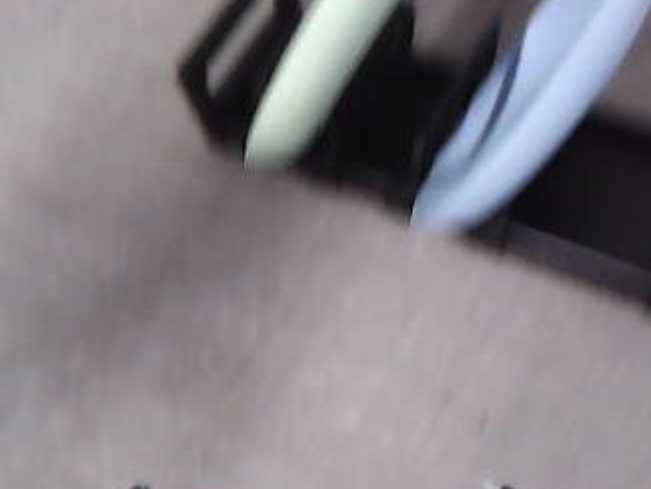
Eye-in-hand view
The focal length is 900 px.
> Of the two, point (279,209) and point (341,79), which one is farther back?
Of point (279,209) and point (341,79), the more remote from the camera is point (279,209).
> What depth does the camera see point (463,123) at? (Unit: cm)
In camera coordinates, point (463,123) has a depth of 55.0 centimeters.
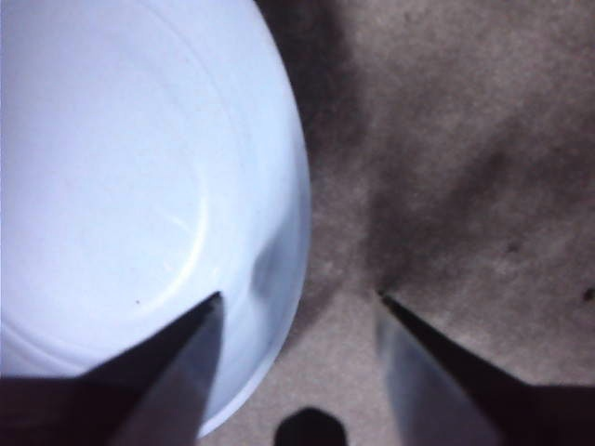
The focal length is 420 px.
> Of the two, point (464,143) and point (355,348), which one is farther back?
Of point (464,143) and point (355,348), the more remote from the camera is point (355,348).
> What depth does the camera see point (351,97) at? (Unit: cm)
In camera coordinates, point (351,97) has a depth of 13.1 centimeters.
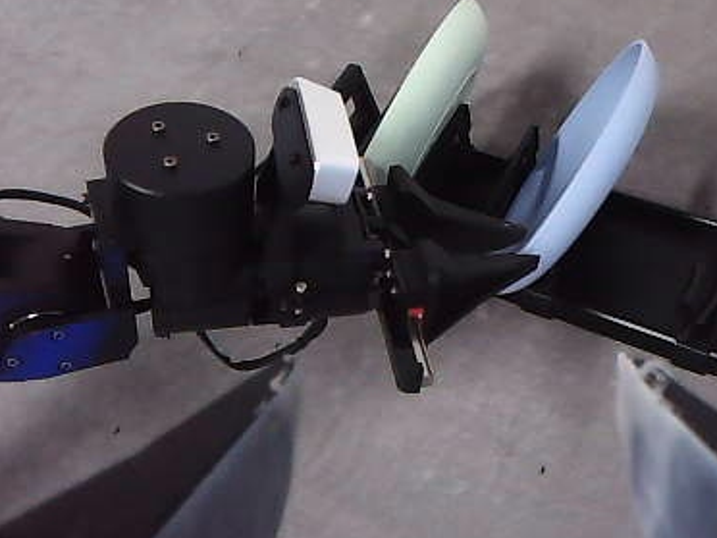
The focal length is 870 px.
> Of the two, point (101,87) and point (122,531), which one is farther back?
Of point (101,87) and point (122,531), the more remote from the camera is point (101,87).
> What depth does the camera see point (66,143) at? (Unit: cm)
In camera coordinates, point (66,143) has a depth of 82.6 centimeters.
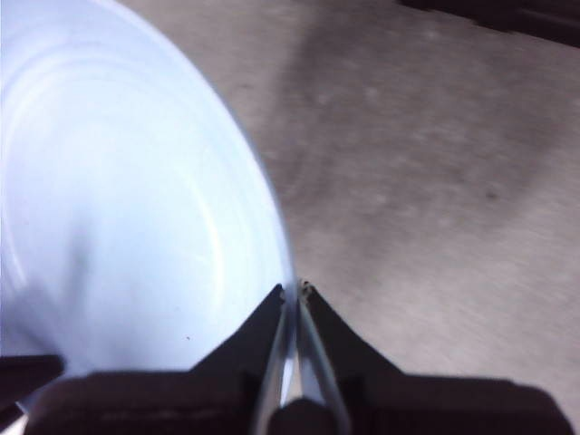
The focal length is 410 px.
> Of the two, point (477,292) and point (72,345), which one is farther back?
Of point (477,292) and point (72,345), the more remote from the camera is point (477,292).
> What depth does the camera see point (435,100) at? (Unit: cm)
In camera coordinates, point (435,100) has a depth of 29.9 centimeters.
